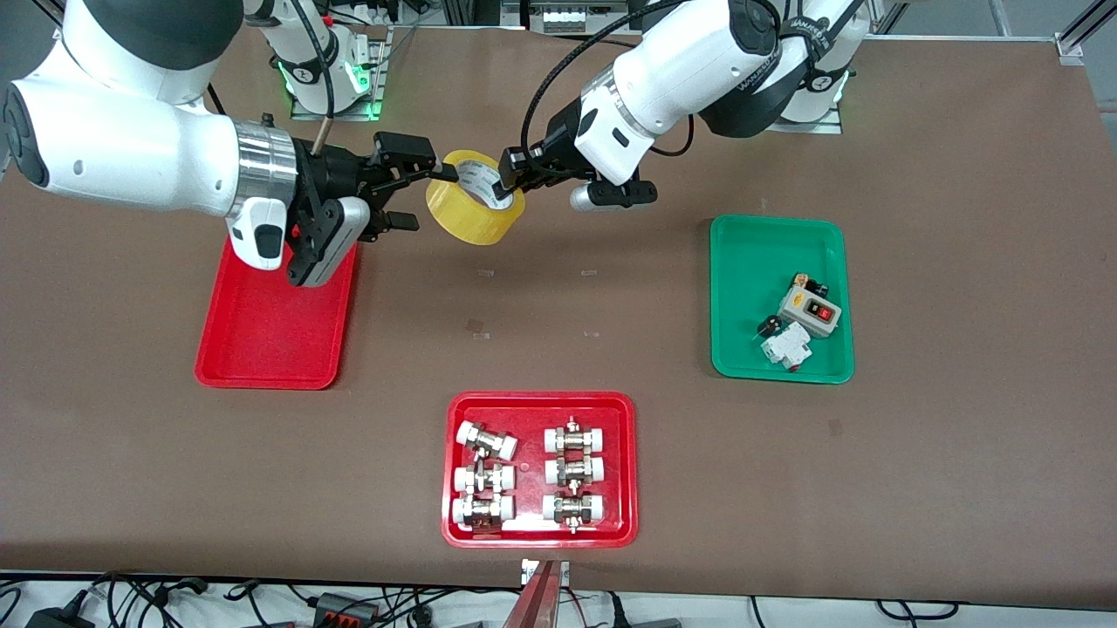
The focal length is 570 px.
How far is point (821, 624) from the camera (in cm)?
94.6
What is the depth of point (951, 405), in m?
1.062
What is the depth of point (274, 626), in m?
0.952
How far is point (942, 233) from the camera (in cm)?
117.9
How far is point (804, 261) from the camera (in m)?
1.151
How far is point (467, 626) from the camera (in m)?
0.948
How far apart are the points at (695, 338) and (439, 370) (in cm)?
49.5
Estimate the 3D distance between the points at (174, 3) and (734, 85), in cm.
43.8
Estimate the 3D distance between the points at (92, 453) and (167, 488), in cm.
16.7
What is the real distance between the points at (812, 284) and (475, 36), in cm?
94.1
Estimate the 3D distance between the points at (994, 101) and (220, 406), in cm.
175.3
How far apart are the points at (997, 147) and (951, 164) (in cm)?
11.6
